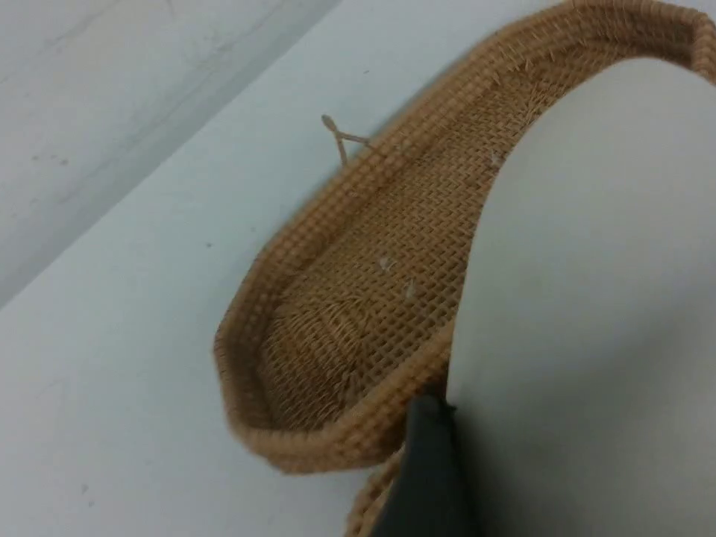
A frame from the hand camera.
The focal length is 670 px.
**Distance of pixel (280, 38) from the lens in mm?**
512 mm

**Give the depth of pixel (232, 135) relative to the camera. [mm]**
491 mm

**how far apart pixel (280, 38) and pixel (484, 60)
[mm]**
191 mm

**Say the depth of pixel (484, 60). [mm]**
384 mm

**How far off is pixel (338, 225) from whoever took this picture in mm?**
387 mm

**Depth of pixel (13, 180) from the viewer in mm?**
482 mm

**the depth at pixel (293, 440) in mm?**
264 mm

